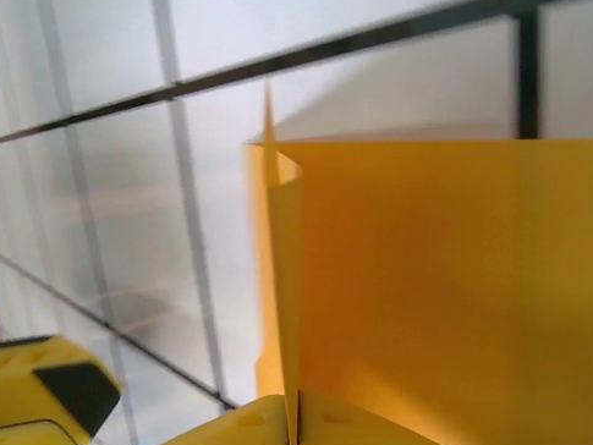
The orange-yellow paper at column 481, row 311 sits 8 centimetres from the camera.
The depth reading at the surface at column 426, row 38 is 8 centimetres.
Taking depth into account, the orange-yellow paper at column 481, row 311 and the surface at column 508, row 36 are 4 centimetres apart.
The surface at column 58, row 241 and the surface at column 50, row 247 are 2 centimetres apart.
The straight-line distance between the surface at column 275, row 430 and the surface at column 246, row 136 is 7 centimetres.
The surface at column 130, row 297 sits 20 centimetres from the camera.
